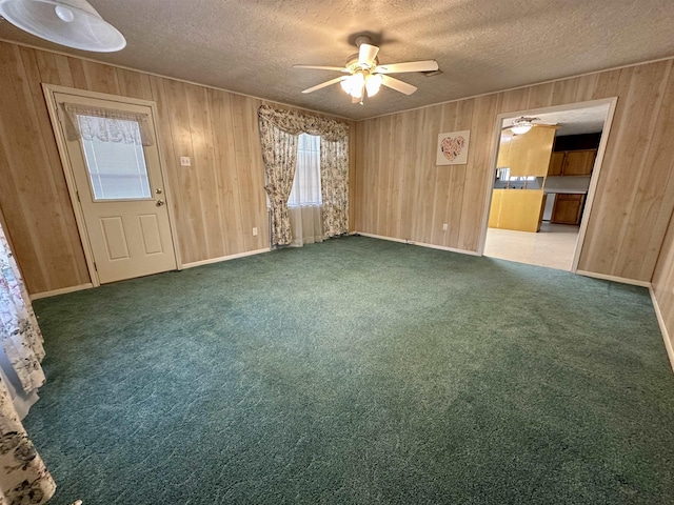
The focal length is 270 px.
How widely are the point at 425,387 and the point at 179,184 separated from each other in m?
3.70

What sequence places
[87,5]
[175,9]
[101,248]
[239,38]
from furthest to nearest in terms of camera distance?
[101,248], [239,38], [175,9], [87,5]

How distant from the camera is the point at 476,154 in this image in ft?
13.4

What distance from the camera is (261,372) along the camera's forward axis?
1.74 m

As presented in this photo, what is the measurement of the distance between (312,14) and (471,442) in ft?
9.49

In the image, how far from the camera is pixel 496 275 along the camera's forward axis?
3475 millimetres

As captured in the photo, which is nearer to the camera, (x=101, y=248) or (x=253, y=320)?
(x=253, y=320)

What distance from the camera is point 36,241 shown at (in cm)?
277

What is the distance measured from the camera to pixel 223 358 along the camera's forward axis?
6.16 ft

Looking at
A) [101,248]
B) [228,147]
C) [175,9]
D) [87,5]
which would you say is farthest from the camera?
[228,147]

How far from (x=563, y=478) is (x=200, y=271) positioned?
3808 millimetres

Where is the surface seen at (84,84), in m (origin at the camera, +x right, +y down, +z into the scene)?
(-2.64, -1.76, 2.82)

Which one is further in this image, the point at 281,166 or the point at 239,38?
the point at 281,166

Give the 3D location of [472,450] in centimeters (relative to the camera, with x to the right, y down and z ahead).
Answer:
(62, 91, 123)

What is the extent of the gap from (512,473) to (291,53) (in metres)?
3.45

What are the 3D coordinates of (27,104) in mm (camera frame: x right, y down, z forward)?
(-2975, -1424, 2588)

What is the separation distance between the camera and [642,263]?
121 inches

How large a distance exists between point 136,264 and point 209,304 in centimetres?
148

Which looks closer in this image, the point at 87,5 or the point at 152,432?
the point at 87,5

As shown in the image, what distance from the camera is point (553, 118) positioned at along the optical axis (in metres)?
5.37

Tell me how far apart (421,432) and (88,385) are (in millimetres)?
1960

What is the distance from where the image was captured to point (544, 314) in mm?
2480

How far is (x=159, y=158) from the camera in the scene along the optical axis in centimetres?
334
